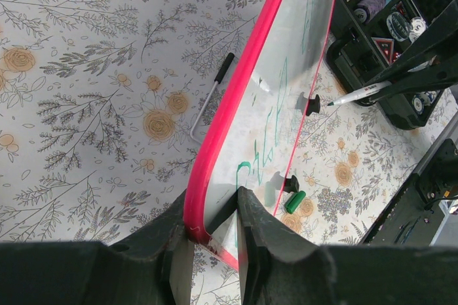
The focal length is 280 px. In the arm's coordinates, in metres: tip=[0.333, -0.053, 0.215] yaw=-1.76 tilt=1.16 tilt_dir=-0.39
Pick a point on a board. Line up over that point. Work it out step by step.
Board: pixel (246, 152)
Spot straight below the gripper: (219, 195)
Offset right in the image ≈ 0.005 m
Offset up in the image ≈ 0.020 m
Image right, in the arm's axes = (cos(yaw), sin(yaw)) = (cos(-1.76), sin(-1.76)) = (-0.188, -0.982)
Image up, in the arm's axes = (-sin(yaw), cos(yaw)) = (0.982, -0.188)
Move = offset right × image right + offset up × image up = 0.005 × (-0.188, -0.982) + 0.020 × (0.982, -0.188) = (0.019, -0.009) m
Target = tip + move = (0.333, -0.053) + (0.019, -0.009) = (0.352, -0.062) m
Length of the move = √(0.019² + (-0.009)²) = 0.021 m
Lined up already (within 0.02 m)? 0.021 ≥ 0.02, so no
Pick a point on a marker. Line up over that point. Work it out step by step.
Marker: pixel (373, 88)
Spot straight below the gripper: (219, 195)
Offset right in the image ≈ 0.206 m
Offset up in the image ≈ 0.133 m
Image right, in the arm's axes = (cos(yaw), sin(yaw)) = (cos(-1.76), sin(-1.76)) = (-0.188, -0.982)
Image up, in the arm's axes = (-sin(yaw), cos(yaw)) = (0.982, -0.188)
Move = offset right × image right + offset up × image up = 0.206 × (-0.188, -0.982) + 0.133 × (0.982, -0.188) = (0.092, -0.227) m
Target = tip + move = (0.333, -0.053) + (0.092, -0.227) = (0.425, -0.280) m
Length of the move = √(0.092² + (-0.227)²) = 0.245 m
Lined up already (within 0.02 m)? 0.245 ≥ 0.02, so no
